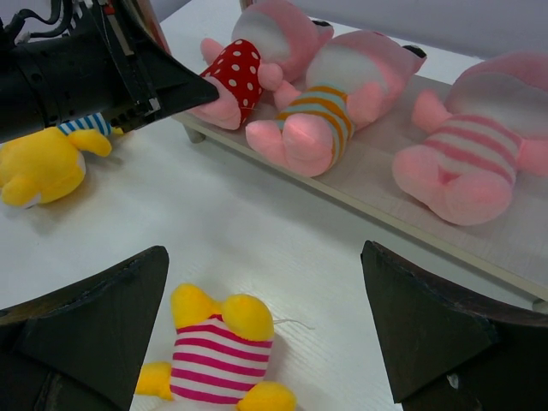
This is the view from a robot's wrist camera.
How far does the camera sit from the pink-striped pink toy at pixel column 488, row 133?
Answer:
Roughly 10.4 inches.
Do we move right or left to line up with the red dotted shirt at pixel column 235, row 68?
Answer:
Left.
Would a move to the left bring the gripper in line with the pink-striped pink toy at pixel column 488, row 133?
Answer:
No.
Are my finger tips less than 4.1 inches off from the pink-striped shirt at pixel column 217, row 366?
Answer:
No.
With 4 inches more along my pointing direction, would I still be short of the red dotted shirt at pixel column 235, row 68?
Answer:
Yes.
